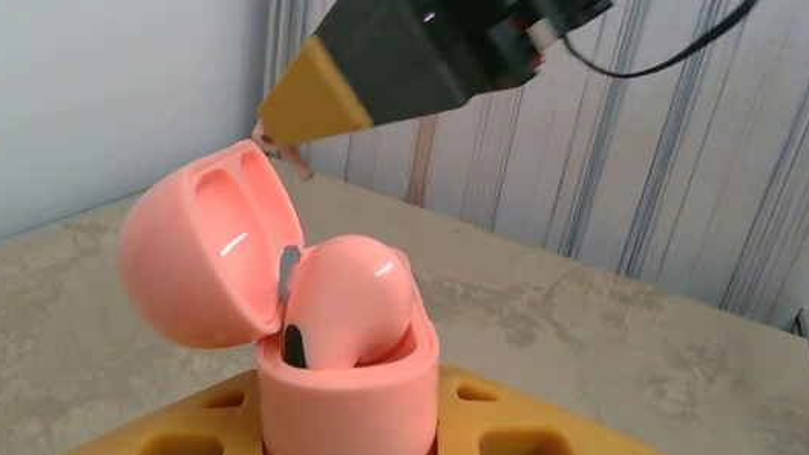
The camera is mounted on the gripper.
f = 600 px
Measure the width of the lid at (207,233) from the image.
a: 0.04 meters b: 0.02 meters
b
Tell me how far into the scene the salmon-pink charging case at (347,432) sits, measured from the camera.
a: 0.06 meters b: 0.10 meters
a
